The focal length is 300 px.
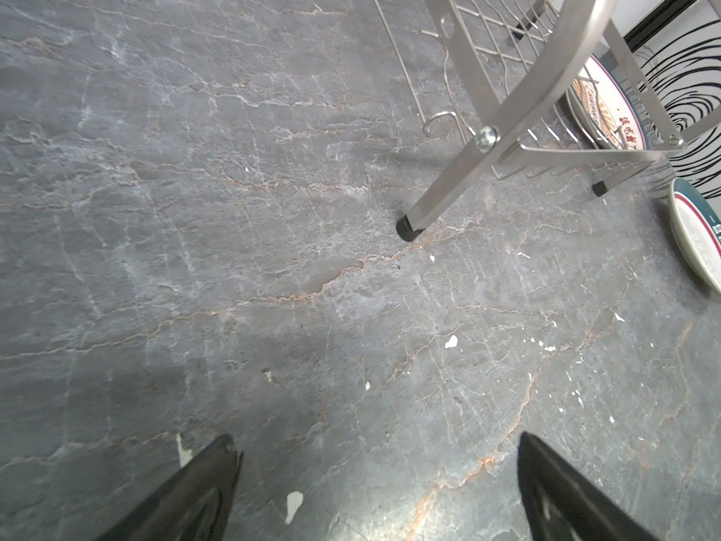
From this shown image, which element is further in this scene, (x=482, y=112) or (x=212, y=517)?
(x=482, y=112)

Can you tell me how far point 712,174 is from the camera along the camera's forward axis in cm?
53.2

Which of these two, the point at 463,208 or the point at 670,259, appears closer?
the point at 463,208

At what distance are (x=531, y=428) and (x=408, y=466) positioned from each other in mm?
98

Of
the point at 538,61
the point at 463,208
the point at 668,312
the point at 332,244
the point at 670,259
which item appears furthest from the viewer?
the point at 670,259

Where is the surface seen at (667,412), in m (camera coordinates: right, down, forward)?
(0.292, 0.126, 0.267)

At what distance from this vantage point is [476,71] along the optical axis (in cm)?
14.4

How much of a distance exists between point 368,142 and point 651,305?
0.362 m

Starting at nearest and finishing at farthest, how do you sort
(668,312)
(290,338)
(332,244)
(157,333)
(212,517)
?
(212,517) < (157,333) < (290,338) < (332,244) < (668,312)

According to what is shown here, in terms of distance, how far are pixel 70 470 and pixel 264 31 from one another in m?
0.237

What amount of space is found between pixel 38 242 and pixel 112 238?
2.2 cm

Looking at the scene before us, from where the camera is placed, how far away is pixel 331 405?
147 millimetres

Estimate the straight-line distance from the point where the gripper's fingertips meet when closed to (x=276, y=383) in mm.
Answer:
64

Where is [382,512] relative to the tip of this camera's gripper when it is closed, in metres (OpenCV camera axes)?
(0.005, 0.054, 0.047)

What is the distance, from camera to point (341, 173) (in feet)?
0.644

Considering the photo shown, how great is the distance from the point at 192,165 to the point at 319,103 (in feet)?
0.309

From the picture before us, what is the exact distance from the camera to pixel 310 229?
0.571 feet

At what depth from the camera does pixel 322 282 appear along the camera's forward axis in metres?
0.166

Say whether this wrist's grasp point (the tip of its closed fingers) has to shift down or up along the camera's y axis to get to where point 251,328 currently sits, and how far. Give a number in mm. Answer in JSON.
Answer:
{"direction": "up", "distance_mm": 27}

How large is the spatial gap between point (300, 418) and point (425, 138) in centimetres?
21.1

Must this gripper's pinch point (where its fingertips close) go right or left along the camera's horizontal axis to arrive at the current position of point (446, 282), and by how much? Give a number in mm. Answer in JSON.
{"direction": "right", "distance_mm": 54}

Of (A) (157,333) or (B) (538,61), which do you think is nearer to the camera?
(B) (538,61)

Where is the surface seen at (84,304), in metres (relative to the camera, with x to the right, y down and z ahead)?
(-0.105, 0.012, 0.123)

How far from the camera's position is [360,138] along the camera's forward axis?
0.214m

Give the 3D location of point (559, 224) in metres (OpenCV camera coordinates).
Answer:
(0.200, -0.043, 0.292)

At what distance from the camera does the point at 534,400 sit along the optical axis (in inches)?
7.98

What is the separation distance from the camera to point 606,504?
0.061 meters
